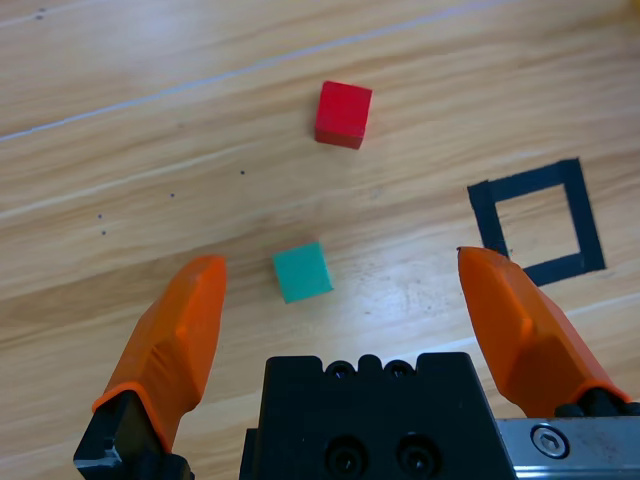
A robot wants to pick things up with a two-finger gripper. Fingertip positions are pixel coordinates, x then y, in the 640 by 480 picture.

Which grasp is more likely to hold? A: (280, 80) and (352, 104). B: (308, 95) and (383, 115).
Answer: B

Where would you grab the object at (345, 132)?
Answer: [[306, 113], [377, 128]]

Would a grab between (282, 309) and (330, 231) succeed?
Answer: Yes

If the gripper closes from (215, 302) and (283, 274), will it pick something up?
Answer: No

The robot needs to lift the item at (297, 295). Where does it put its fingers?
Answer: [[270, 280], [338, 259]]

